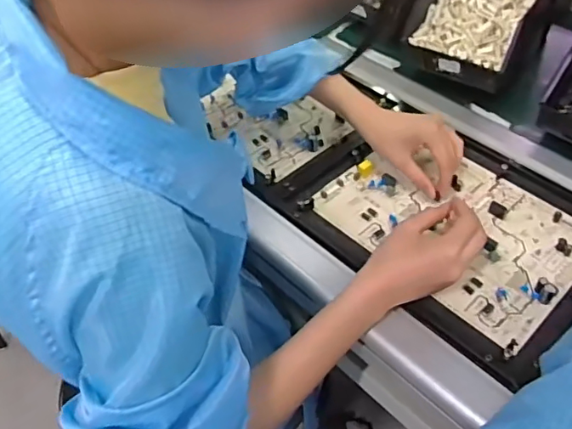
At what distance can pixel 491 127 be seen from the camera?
27.24 inches

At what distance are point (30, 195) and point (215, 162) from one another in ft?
0.410

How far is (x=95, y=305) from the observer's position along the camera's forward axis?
1.078 ft

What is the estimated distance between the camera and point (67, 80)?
0.289 meters

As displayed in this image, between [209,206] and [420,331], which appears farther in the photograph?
[420,331]

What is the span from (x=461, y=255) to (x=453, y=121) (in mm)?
304

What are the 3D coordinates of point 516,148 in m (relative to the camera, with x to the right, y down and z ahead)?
(0.303, -0.087, 0.665)

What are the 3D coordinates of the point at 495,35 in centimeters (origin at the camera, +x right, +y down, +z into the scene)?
(28.7, -24.6, 69.6)

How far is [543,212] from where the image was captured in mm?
587

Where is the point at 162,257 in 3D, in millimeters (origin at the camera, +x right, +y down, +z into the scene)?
(-74, 26, 329)

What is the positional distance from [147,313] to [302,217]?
0.974ft

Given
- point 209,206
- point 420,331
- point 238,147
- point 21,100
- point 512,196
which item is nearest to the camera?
point 21,100

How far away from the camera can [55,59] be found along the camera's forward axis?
0.288 meters

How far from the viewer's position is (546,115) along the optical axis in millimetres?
605

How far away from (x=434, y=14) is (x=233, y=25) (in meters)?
0.466

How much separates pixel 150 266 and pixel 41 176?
0.077 meters

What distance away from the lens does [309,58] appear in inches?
24.14

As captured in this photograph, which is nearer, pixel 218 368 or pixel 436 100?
pixel 218 368

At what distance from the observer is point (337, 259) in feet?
1.846

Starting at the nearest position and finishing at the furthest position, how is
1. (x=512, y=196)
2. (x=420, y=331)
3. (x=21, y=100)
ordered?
(x=21, y=100), (x=420, y=331), (x=512, y=196)

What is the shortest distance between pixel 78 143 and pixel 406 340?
13.29 inches

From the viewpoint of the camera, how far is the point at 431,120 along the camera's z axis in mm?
579

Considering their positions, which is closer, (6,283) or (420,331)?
(6,283)
